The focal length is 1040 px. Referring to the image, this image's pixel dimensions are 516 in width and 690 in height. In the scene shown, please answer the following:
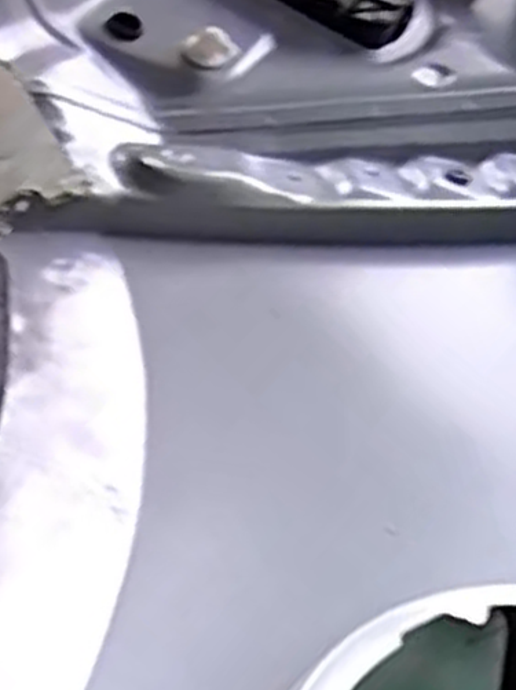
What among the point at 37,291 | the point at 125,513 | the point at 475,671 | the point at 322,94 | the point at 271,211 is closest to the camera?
the point at 125,513

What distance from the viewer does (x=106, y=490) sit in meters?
0.415

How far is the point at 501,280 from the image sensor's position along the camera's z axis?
613 millimetres

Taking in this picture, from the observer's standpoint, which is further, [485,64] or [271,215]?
[485,64]

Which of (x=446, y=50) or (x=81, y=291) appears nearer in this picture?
(x=81, y=291)

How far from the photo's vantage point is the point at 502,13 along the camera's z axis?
0.740 meters

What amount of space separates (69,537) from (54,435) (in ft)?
0.161

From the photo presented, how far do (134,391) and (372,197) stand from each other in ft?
0.726

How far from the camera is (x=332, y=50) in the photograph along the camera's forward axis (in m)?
0.703

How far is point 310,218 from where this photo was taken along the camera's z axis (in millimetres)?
605

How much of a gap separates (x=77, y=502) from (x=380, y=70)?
1.344 ft

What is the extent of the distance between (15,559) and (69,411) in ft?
0.262

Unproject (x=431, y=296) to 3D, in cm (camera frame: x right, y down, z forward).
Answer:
(10.3, -2.9, 61.1)

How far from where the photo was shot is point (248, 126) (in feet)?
2.095

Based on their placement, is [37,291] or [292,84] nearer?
[37,291]

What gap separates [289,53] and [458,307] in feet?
0.719

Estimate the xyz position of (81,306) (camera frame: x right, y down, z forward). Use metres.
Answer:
(-0.084, -0.019, 0.502)

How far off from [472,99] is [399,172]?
3.55 inches

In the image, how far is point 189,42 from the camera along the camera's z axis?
65.8 centimetres

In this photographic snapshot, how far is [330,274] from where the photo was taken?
0.610 m

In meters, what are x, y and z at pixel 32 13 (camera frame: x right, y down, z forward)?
(-0.139, -0.203, 0.623)

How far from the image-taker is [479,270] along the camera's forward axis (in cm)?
61.3

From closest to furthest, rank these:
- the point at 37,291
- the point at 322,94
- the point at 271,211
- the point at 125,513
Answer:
the point at 125,513
the point at 37,291
the point at 271,211
the point at 322,94
